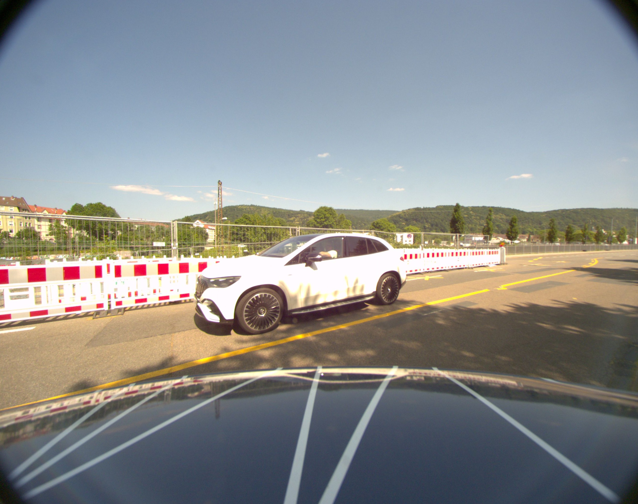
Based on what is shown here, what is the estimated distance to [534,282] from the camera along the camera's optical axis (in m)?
9.03

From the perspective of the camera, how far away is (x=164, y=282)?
492 centimetres

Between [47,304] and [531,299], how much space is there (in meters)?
13.1

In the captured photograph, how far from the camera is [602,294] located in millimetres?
7179

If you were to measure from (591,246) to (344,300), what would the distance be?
64.3 metres

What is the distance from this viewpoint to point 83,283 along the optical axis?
4169 millimetres

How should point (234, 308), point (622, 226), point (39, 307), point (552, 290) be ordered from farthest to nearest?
point (622, 226), point (552, 290), point (39, 307), point (234, 308)

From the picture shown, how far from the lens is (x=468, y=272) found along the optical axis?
12.1 meters

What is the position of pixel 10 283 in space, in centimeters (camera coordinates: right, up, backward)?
(-505, -48, -365)

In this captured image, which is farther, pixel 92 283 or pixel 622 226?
pixel 622 226

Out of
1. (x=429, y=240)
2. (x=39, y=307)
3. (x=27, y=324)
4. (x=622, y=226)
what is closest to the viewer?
(x=27, y=324)

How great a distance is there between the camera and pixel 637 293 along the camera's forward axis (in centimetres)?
732

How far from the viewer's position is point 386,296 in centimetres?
510

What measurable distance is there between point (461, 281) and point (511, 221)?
33.5 meters

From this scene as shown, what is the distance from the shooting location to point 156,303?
5219 millimetres

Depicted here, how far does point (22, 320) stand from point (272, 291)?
181 inches

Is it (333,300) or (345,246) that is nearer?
(333,300)

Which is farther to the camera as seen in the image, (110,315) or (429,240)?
(429,240)

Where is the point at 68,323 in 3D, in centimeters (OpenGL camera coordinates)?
(-489, -133, -434)

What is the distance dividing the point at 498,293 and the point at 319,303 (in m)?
6.42

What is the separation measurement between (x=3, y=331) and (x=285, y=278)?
4994 millimetres

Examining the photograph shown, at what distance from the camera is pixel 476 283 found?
8663 millimetres

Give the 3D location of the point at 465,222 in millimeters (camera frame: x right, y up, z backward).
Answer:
(16619, 3637, -25594)
